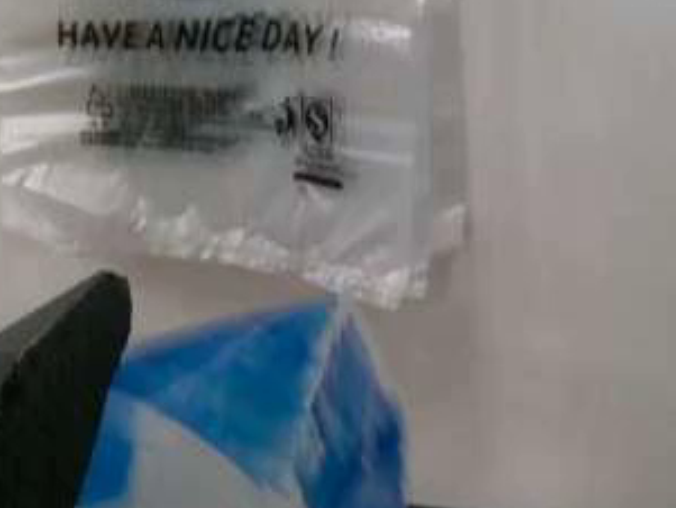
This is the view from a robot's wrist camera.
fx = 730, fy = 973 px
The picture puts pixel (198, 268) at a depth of 21.3 in.
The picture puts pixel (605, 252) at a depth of 18.4 in.
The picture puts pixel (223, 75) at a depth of 18.8 in.
